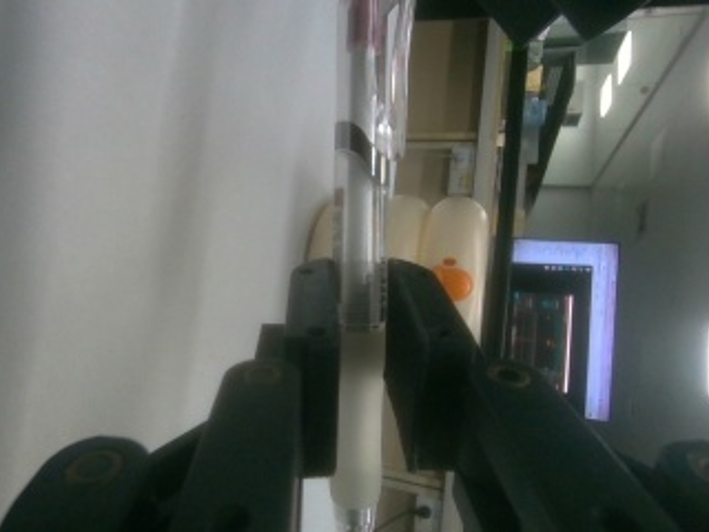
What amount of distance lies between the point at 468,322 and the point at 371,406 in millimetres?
184

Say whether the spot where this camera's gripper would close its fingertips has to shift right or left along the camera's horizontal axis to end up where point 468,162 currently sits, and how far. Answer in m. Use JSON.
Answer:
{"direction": "right", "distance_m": 0.388}

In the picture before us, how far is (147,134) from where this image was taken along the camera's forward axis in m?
0.145

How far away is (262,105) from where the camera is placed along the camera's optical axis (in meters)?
0.218

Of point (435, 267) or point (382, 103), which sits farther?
point (435, 267)

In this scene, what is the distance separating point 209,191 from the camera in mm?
181

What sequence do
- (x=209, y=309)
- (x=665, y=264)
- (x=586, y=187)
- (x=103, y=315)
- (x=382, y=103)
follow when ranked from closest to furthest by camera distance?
(x=382, y=103)
(x=103, y=315)
(x=209, y=309)
(x=665, y=264)
(x=586, y=187)

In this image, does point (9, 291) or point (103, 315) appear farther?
point (103, 315)

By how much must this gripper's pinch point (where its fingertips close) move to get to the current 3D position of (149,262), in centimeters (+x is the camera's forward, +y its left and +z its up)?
(3.9, 6.6, 0.8)

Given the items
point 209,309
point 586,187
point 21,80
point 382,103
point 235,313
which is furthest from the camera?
point 586,187

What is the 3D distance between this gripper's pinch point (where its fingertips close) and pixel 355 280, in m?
0.029

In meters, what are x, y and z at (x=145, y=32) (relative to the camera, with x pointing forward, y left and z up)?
(0.140, 0.063, 0.071)

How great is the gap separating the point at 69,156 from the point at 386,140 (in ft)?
0.283

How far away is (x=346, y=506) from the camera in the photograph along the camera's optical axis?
0.089 metres

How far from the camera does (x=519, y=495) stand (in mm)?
53

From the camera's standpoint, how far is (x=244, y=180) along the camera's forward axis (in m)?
0.207

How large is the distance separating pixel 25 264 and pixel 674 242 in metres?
3.141

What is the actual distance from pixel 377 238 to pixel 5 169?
0.086 m

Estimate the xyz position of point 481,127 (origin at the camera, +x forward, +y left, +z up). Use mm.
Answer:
(1497, -384, 422)

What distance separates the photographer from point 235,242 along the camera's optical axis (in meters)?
0.204

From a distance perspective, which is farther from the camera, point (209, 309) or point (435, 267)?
point (435, 267)

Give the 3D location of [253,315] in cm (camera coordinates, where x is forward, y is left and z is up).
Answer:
(22.7, 4.8, -2.4)

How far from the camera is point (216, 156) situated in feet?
0.603

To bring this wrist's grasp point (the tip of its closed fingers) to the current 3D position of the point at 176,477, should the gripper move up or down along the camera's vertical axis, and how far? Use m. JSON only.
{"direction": "down", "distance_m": 0.021}

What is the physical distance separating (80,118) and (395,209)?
0.598 ft

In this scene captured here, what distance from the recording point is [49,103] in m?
0.111

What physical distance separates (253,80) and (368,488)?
0.176 metres
